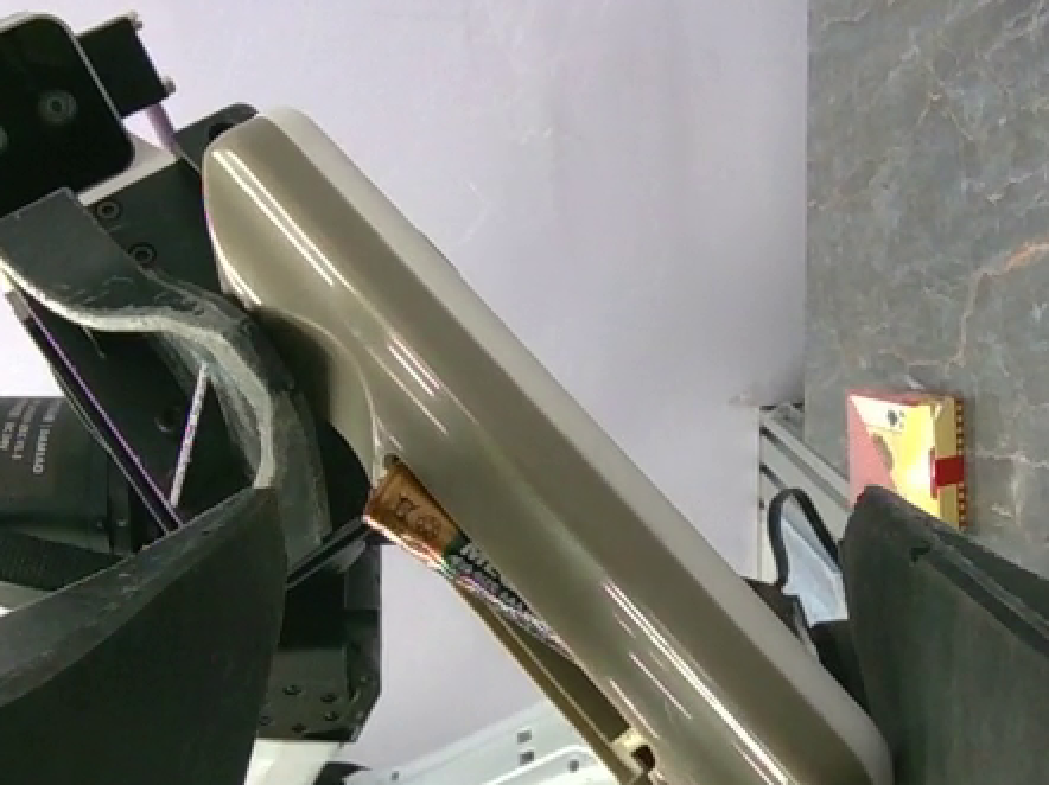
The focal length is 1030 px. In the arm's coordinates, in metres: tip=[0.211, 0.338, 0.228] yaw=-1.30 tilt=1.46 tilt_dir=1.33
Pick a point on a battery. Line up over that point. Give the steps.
Battery: at (423, 522)
Where the gripper would land: (563, 507)
Error right in the picture ≈ 0.003 m
Error up in the picture ≈ 0.000 m
Picture right, in the arm's axes = (cos(yaw), sin(yaw)) = (cos(-1.30), sin(-1.30)) = (0.267, -0.964)
Picture up, in the arm's axes = (-sin(yaw), cos(yaw)) = (0.964, 0.267)
Move = error right × picture right + error up × picture up = 0.003 × (0.267, -0.964) + 0.000 × (0.964, 0.267) = (0.001, -0.003) m
Goal = tip + move = (0.211, 0.338) + (0.001, -0.003) = (0.212, 0.335) m
Length of the move = √(0.001² + (-0.003)²) = 0.003 m
Lined up before moving (within 0.02 m)? 0.003 < 0.02, so yes
